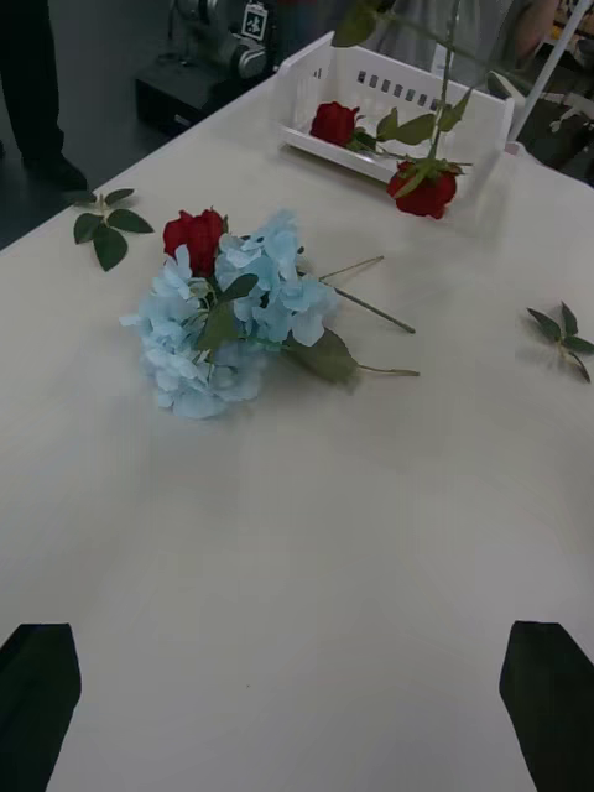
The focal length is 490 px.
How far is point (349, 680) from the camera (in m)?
0.35
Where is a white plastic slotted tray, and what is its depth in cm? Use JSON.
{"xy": [300, 87], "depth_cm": 82.4}
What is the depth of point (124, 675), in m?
0.33
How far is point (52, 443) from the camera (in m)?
0.42
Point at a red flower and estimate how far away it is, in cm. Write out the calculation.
Pixel: (333, 121)
Opposite edges: (316, 116), (354, 128)
Apparent size = √((354 - 316)² + (128 - 116)²) = 40 px
True size ≈ 6.5 cm
Distance from the camera = focal length × true size / apparent size = 490 × 6.5 / 40 = 79.6 cm
